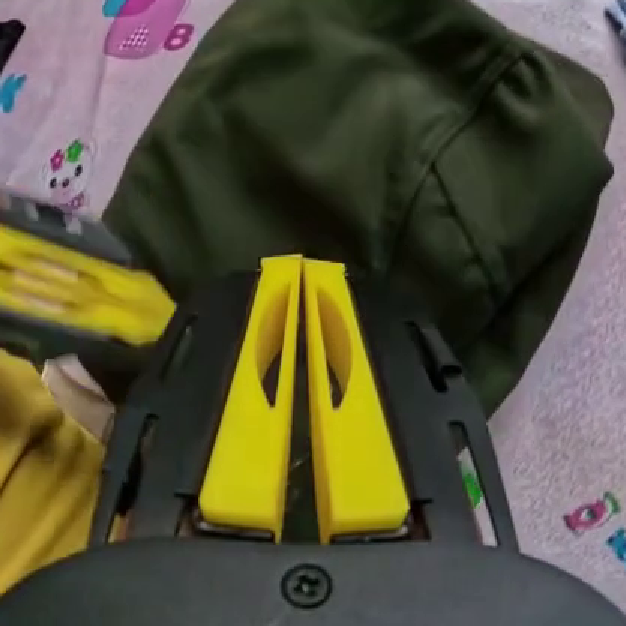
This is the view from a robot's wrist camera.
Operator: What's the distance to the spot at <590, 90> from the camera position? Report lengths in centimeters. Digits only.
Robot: 22.0
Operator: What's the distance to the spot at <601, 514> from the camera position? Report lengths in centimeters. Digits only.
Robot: 25.5
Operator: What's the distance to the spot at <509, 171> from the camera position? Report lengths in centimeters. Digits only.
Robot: 19.8
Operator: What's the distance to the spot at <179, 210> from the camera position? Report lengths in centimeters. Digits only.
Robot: 26.2
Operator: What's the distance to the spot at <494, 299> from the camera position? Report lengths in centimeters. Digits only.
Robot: 20.9
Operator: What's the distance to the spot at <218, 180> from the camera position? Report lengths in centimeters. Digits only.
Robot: 25.1
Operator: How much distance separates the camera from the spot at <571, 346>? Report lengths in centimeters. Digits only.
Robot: 27.4
